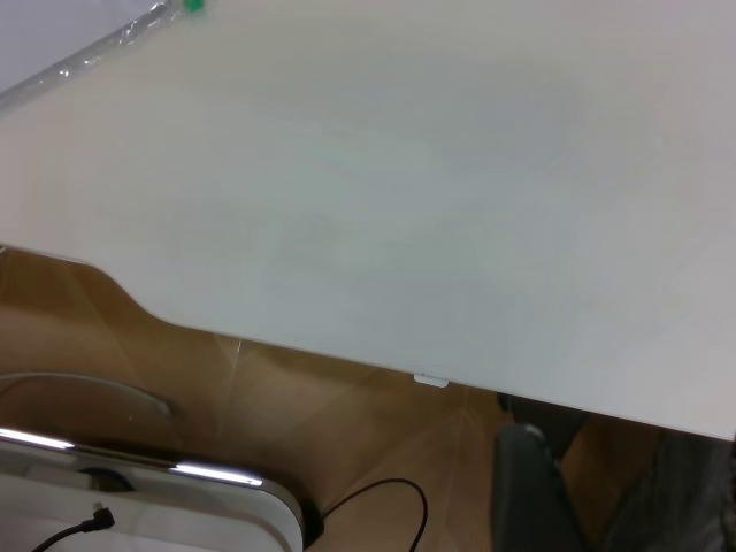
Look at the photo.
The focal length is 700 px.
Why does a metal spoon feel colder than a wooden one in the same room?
Metal conducts heat away from your hand faster than wood does.
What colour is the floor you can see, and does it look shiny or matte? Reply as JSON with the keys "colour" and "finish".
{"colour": "brown", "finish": "shiny"}
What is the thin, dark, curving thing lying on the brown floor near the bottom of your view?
A black cable
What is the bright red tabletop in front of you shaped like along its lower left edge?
The tabletop is white, not red; its edge curves there.
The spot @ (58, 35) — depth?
43 cm.
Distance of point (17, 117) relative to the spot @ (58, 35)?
6 cm.
